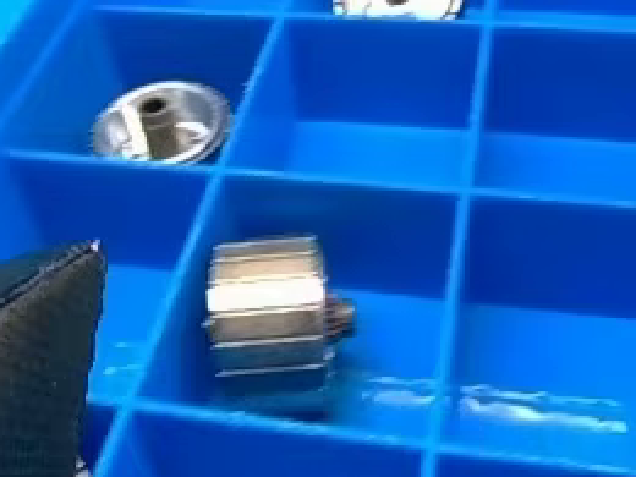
Depth-wise, pixel x=116, y=59 or pixel x=338, y=368: which comes first? Answer in a sentence.
Answer:
Depth-wise, of pixel x=116, y=59 and pixel x=338, y=368, the nearer is pixel x=338, y=368.
Depth-wise, pixel x=106, y=135 or pixel x=495, y=409: which comes first? Answer in a sentence.
Answer:
Depth-wise, of pixel x=106, y=135 and pixel x=495, y=409, the nearer is pixel x=495, y=409.
Pixel x=495, y=409 and pixel x=231, y=387: distance? I need it in inches. Answer in a sentence.
Answer:
Pixel x=231, y=387 lies at a distance from pixel x=495, y=409 of about 2.0 inches.
Tell me the distance from the viewpoint to pixel x=231, y=387. I need it in inches. Answer in a sentence.
Answer:
The range from the camera to pixel x=231, y=387 is 7.2 inches.
